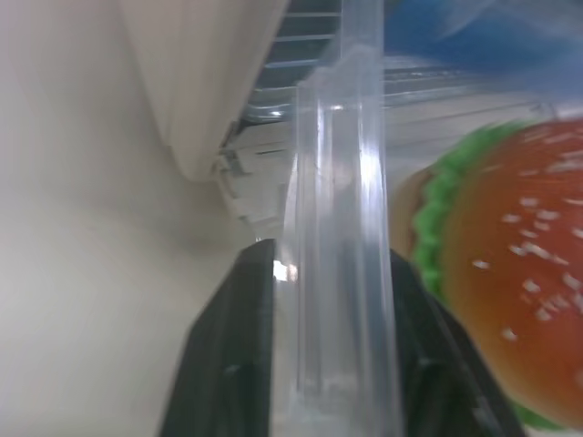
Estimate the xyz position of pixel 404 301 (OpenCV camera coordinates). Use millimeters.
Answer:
(23, 17, 72)

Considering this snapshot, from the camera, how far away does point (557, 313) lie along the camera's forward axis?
0.286ft

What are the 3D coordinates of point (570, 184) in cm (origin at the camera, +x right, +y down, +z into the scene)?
(7.4, -0.9, 9.4)

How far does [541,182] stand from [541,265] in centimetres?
2.4

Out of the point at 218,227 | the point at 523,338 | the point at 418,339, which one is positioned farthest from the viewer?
the point at 218,227

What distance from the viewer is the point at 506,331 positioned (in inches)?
3.64

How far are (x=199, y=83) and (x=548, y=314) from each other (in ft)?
0.363

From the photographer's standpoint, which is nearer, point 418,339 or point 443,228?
point 418,339

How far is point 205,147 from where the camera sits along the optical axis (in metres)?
0.139

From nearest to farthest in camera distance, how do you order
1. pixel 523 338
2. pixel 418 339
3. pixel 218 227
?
pixel 418 339, pixel 523 338, pixel 218 227

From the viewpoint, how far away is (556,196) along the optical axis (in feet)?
0.309

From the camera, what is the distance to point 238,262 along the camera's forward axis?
8.1cm

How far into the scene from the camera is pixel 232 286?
0.075 metres

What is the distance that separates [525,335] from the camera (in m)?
0.089

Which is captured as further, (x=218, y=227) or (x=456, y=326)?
(x=218, y=227)

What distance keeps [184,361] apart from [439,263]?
0.084 m

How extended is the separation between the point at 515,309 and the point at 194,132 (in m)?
0.115

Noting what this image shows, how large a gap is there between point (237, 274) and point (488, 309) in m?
0.069

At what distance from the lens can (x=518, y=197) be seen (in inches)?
3.89

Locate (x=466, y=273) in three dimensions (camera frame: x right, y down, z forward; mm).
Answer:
(51, 16, 104)

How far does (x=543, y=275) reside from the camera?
0.089 metres

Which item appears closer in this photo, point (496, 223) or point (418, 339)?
point (418, 339)
